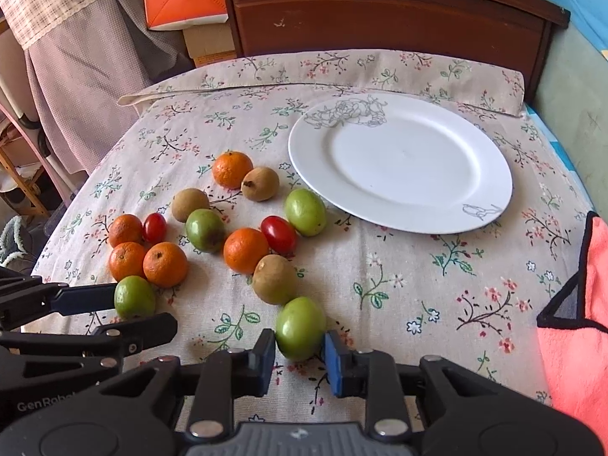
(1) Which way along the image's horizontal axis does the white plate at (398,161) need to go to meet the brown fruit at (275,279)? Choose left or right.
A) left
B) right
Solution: A) left
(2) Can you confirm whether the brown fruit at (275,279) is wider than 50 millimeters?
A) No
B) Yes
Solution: A) No
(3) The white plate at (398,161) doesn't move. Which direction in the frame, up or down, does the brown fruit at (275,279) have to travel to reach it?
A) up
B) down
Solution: A) up
